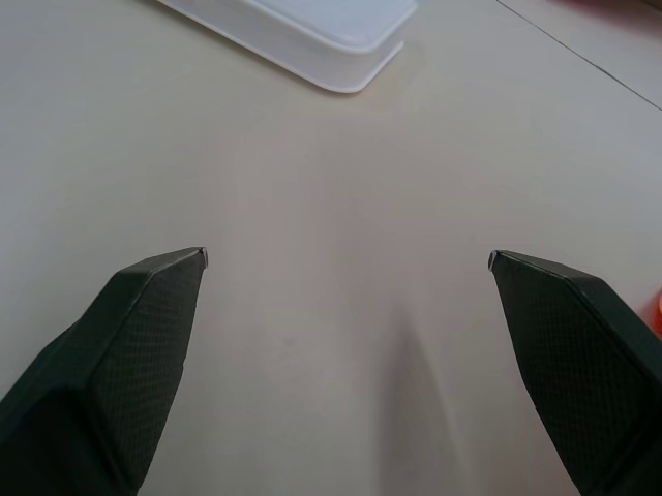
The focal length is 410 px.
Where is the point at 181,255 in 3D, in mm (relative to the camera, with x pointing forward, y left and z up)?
(87, 31, -2)

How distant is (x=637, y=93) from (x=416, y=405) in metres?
0.267

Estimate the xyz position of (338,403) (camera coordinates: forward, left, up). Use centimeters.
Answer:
(11.3, -0.4, -4.3)

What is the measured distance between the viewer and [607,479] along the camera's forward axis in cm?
6.0

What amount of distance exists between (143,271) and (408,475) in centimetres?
8.4

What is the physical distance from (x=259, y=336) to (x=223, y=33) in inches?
5.53

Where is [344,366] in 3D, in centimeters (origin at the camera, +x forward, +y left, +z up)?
(11.8, -0.6, -3.4)

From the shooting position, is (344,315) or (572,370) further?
(344,315)

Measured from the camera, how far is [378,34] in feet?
0.578

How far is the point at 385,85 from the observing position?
201 mm

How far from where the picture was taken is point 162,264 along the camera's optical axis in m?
0.077

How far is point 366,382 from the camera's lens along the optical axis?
11.7cm

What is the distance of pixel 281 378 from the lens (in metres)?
0.113

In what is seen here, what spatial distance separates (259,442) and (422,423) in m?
0.045

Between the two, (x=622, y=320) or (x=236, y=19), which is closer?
(x=622, y=320)

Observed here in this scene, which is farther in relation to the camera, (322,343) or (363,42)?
(363,42)

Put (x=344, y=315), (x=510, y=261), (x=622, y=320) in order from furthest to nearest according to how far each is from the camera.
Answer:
1. (x=344, y=315)
2. (x=510, y=261)
3. (x=622, y=320)

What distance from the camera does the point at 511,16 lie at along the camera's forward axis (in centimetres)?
28.1

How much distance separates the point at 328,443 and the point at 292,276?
0.162ft

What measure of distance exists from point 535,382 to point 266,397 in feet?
0.217

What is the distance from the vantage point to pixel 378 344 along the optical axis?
123 mm

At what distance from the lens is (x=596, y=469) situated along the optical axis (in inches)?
2.45

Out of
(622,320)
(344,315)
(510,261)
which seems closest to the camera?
(622,320)
